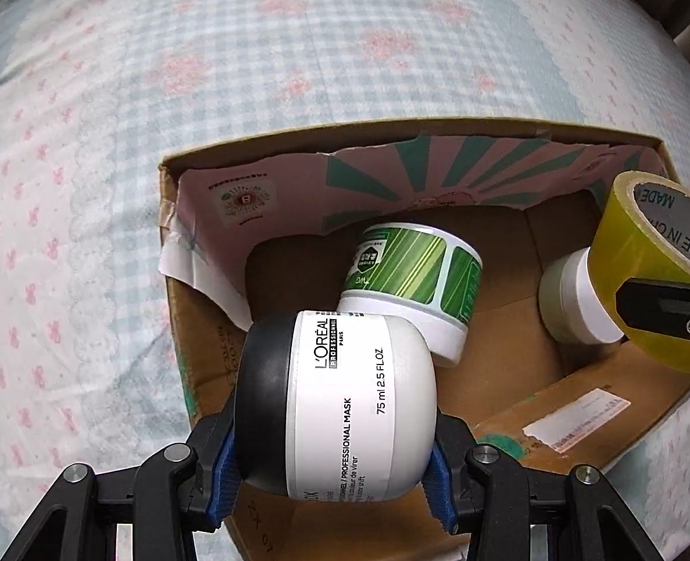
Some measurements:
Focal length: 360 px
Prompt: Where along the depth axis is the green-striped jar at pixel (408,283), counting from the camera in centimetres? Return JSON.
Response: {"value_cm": 15.6}

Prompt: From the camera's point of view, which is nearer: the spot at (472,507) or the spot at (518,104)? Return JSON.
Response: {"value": "spot at (472,507)"}

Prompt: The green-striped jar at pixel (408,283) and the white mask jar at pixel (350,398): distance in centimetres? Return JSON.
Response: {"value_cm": 9.0}

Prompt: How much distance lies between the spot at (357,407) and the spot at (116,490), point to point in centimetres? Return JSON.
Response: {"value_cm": 6.1}

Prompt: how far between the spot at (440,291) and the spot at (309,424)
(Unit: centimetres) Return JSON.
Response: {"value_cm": 10.2}

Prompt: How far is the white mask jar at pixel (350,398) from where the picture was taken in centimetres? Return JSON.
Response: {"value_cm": 7.3}

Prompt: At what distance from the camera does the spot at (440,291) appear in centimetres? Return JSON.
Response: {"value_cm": 15.6}

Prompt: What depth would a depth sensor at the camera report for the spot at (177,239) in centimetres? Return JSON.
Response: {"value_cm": 11.6}

